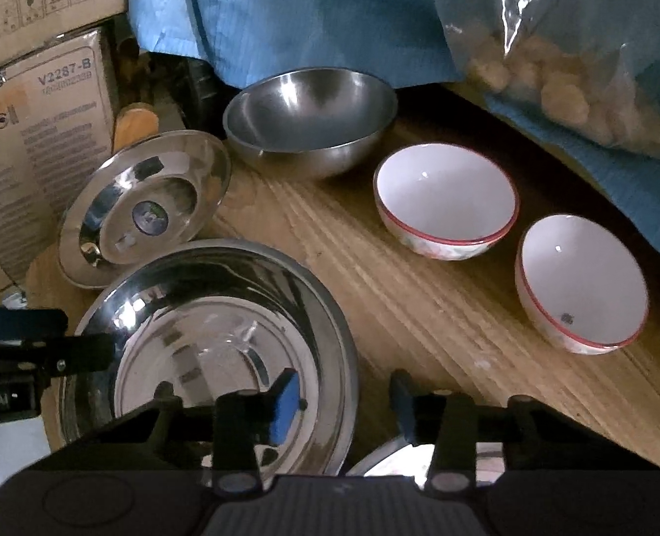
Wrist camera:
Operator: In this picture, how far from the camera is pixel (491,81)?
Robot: Its depth is about 18.7 cm.
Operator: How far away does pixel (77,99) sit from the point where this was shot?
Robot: Maybe 24.6 cm.
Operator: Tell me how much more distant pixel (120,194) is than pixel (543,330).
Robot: Roughly 10.7 cm farther from the camera.
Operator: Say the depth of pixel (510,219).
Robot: Close to 18.5 cm.
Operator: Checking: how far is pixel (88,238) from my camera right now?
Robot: About 24.4 cm.
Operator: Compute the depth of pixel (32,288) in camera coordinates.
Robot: 23.2 cm from the camera.
